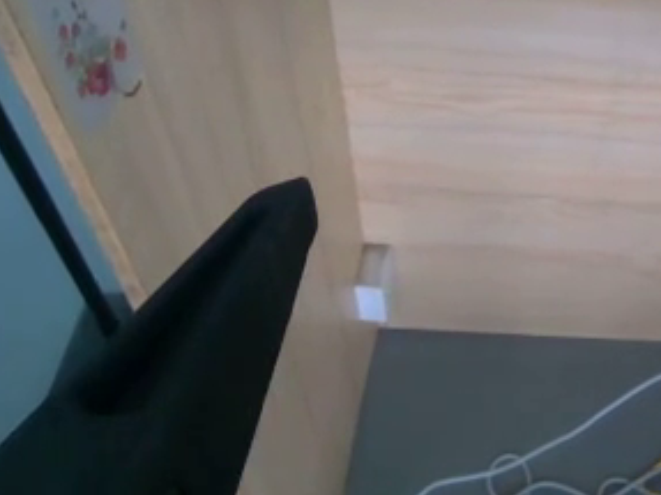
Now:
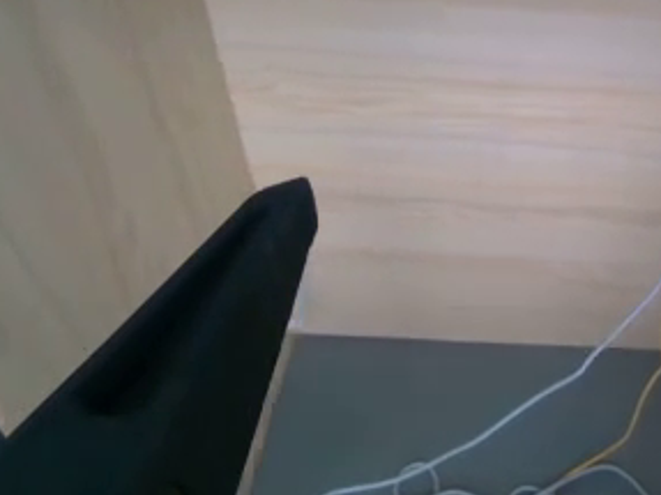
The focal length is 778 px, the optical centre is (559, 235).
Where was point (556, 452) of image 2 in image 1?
[643, 445]
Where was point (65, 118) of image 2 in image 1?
[248, 114]
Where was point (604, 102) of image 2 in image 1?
out of view
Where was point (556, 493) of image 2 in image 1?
[645, 485]
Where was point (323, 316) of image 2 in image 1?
[415, 311]
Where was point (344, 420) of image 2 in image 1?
[434, 413]
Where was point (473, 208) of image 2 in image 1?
[570, 203]
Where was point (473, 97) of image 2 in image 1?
[583, 94]
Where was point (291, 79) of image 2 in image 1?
[406, 76]
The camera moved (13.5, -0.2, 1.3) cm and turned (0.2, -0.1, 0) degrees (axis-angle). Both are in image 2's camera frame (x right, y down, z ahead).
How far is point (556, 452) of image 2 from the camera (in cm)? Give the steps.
Same point in image 1: (643, 445)
Lens distortion: small
With the camera's turn undone = (643, 445) rotated by (-0.2, 0.1, 0) degrees = (644, 448)
Parallax in x = 644 - 556 = 88 px
Pixels from centre = 644 - 559 = 85 px
Depth = (focal length * move right - pixels from centre * move ahead) / parallax = (778 * 13.5 - 85 * 1.3) / 88 = (10503 - 110.5) / 88 = 10392.5 / 88 = 118.1 cm
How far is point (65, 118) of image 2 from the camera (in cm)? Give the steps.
Same point in image 1: (248, 114)
Lens distortion: small
With the camera's turn undone = (248, 114) rotated by (-0.2, 0.1, 0) degrees = (250, 117)
Parallax in x = 250 - 65 = 185 px
Pixels from centre = 250 - 559 = -309 px
Depth = (focal length * move right - pixels from centre * move ahead) / parallax = (778 * 13.5 - (-309) * 1.3) / 185 = (10503 - (-401.7)) / 185 = 10904.7 / 185 = 58.9 cm
